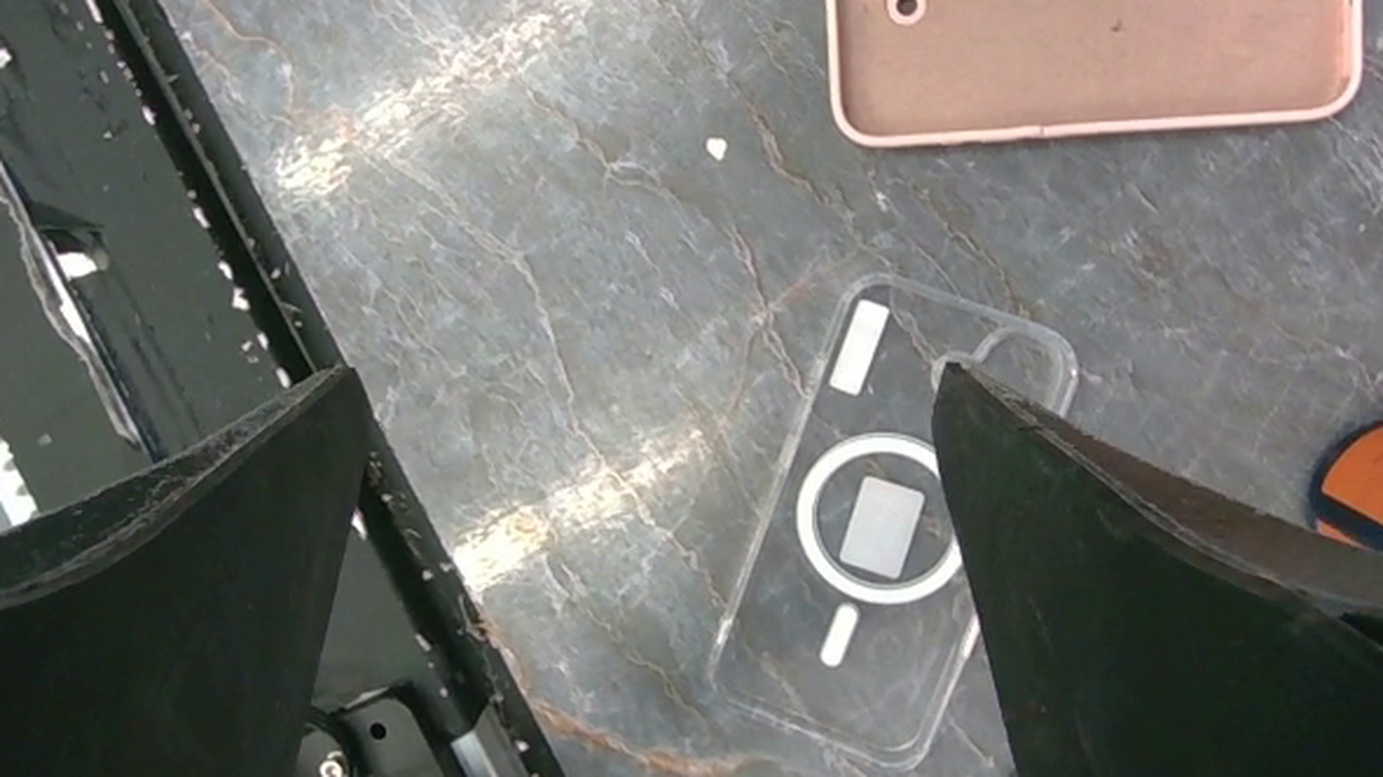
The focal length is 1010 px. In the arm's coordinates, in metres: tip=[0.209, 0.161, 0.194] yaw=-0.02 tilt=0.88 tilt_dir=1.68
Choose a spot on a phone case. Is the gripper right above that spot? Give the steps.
Phone case: pixel (1145, 3)
Where the gripper would land: (741, 316)
Offset right in the image ≈ 0.124 m
Offset up in the image ≈ 0.096 m
Image right, in the arm's axes = (cos(yaw), sin(yaw)) = (cos(-0.02), sin(-0.02)) = (1.000, -0.020)
Image up, in the arm's axes = (-sin(yaw), cos(yaw)) = (0.020, 1.000)
Move = offset right × image right + offset up × image up = 0.124 × (1.000, -0.020) + 0.096 × (0.020, 1.000) = (0.126, 0.094) m
Goal = tip + move = (0.209, 0.161) + (0.126, 0.094) = (0.335, 0.255) m
Length of the move = √(0.126² + 0.094²) = 0.157 m
Lined up (within 0.02 m)? 0.157 ≥ 0.02, so no
